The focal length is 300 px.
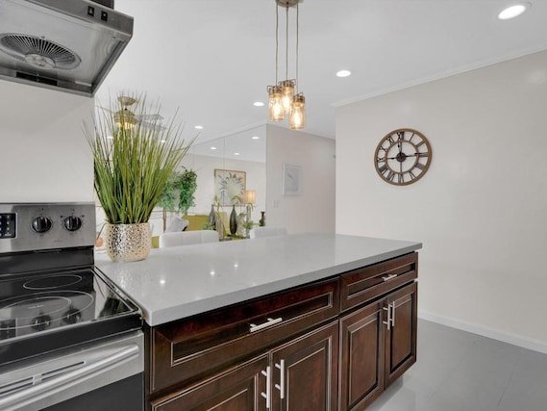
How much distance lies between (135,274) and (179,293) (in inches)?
12.2

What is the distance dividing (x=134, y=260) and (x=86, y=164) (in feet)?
1.48

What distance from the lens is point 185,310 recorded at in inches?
30.7

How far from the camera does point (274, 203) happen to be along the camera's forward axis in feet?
16.6

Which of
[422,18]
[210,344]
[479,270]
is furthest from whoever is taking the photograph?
[479,270]

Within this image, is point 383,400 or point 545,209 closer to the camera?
point 383,400

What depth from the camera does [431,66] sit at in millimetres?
2895

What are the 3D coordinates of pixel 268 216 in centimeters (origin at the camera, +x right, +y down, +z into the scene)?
(-9, 18, 500)

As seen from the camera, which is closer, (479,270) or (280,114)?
(280,114)

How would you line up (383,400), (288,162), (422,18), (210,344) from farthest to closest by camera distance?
(288,162) > (422,18) > (383,400) > (210,344)

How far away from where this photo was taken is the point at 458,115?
2.95 m

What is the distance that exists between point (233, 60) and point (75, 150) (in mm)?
1971

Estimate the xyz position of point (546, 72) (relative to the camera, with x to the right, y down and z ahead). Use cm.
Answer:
(224, -109, 248)

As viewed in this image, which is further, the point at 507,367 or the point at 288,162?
the point at 288,162

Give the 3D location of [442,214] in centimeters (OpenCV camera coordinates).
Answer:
(172, 9, 305)

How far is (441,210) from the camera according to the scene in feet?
10.0

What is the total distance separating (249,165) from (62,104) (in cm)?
410

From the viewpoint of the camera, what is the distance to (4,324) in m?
0.64

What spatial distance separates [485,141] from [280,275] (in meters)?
2.72

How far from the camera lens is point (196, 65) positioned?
2859 mm

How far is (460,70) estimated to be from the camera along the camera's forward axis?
2.90 meters

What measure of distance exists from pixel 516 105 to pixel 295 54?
197 cm

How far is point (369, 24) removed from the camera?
2.21 meters
